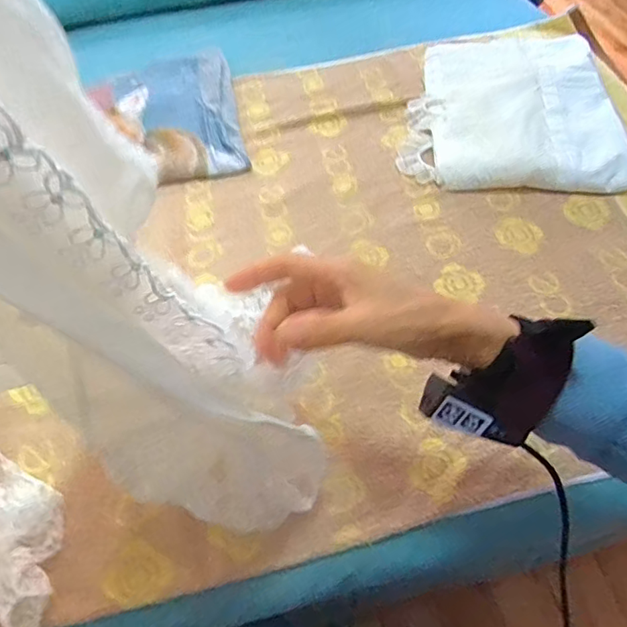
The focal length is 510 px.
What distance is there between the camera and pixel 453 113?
642mm

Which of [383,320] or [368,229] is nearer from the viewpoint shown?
[383,320]

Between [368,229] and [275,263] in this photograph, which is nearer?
[275,263]

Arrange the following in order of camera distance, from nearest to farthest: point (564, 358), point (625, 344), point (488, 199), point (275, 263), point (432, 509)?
1. point (564, 358)
2. point (275, 263)
3. point (432, 509)
4. point (625, 344)
5. point (488, 199)

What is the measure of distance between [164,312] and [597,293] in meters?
0.483

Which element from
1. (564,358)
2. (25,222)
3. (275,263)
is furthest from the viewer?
(275,263)

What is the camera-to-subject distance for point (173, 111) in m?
0.720

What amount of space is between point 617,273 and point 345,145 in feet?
1.209

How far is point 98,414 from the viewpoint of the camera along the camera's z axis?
31.0 centimetres

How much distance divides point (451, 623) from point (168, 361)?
79.1 centimetres

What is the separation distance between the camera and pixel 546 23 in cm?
73.2

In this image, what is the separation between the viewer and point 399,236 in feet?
1.938

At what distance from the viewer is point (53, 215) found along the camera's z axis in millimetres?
176

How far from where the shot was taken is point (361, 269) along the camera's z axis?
31.5cm

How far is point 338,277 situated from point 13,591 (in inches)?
14.54

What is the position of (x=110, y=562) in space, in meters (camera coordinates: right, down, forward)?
(-0.170, 0.209, 0.444)

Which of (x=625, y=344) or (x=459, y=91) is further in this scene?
(x=459, y=91)

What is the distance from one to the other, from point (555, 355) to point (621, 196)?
41.5cm

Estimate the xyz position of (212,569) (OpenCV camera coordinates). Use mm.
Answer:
(-84, 213, 439)

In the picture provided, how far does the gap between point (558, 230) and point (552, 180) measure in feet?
0.218

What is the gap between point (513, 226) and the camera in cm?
58.5

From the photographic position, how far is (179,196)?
2.114 feet

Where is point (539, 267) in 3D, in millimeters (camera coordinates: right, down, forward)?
(255, -52, 561)
